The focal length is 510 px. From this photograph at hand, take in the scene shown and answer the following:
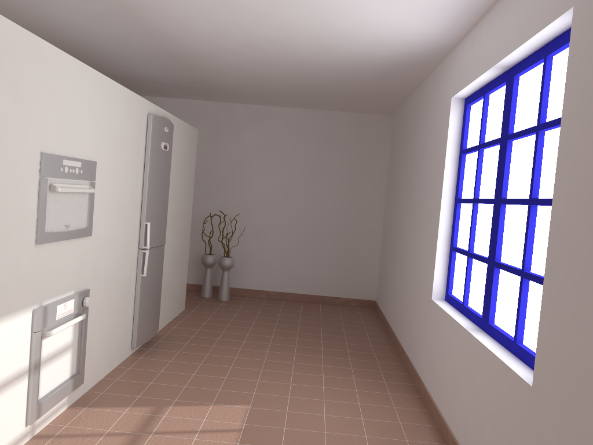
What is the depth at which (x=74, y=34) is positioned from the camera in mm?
4102

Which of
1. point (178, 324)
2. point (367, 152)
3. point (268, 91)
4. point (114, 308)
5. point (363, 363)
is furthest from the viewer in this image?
point (367, 152)

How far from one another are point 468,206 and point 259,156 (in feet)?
11.7

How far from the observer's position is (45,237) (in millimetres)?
2600

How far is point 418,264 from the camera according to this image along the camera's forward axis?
421 cm

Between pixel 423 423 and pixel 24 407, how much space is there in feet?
7.51

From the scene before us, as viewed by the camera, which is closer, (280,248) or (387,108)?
(387,108)

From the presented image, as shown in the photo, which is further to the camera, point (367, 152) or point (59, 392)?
point (367, 152)

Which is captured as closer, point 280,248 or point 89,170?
point 89,170

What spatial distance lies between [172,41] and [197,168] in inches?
109

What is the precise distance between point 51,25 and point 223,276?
3.41 m

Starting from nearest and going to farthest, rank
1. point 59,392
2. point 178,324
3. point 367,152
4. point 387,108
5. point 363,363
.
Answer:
point 59,392 < point 363,363 < point 178,324 < point 387,108 < point 367,152

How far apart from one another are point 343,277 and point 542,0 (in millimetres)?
4836

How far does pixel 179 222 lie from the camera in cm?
519

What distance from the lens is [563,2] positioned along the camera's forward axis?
1979 mm

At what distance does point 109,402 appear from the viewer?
124 inches

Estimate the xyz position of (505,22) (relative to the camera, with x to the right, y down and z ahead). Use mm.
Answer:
(1068, -1023, 2626)

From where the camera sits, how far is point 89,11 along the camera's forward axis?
3.52 metres

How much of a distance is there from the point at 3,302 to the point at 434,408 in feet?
8.40

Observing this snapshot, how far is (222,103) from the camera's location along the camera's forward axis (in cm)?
665

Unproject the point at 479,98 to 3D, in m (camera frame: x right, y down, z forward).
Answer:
(1.17, -0.79, 3.28)

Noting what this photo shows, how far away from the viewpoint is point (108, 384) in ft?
11.3

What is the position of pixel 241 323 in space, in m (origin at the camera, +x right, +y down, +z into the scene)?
(-0.58, 1.05, 5.35)
